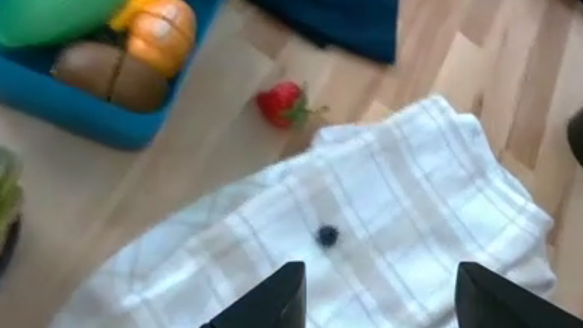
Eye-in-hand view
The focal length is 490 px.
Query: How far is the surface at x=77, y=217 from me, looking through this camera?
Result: 31.0 centimeters
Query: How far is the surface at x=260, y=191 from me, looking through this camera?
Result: 33.5 centimeters
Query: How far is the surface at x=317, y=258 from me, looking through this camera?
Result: 32.2 centimeters
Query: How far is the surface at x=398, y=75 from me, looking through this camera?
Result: 45.2 centimeters
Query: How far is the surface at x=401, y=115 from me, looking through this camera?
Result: 40.3 centimeters
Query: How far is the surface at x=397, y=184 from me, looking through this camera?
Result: 37.5 centimeters
